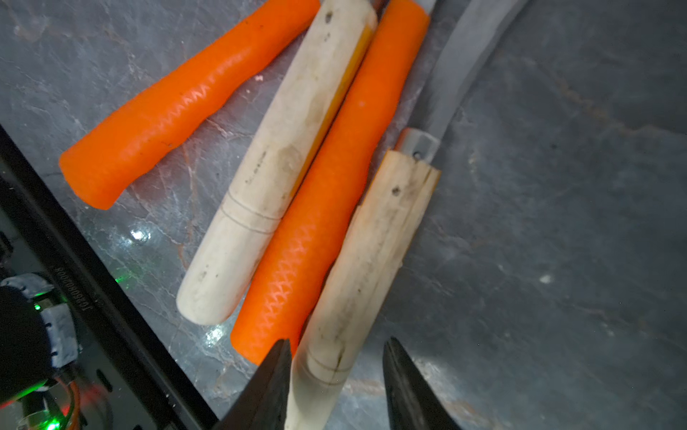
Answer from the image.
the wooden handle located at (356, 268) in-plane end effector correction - 0.006 m right; 0.033 m up.
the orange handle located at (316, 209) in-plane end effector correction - 0.009 m left; 0.047 m up.
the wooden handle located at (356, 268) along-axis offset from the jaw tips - 0.007 m.
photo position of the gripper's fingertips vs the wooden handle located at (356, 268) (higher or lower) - Lower.
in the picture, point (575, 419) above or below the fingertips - Below.
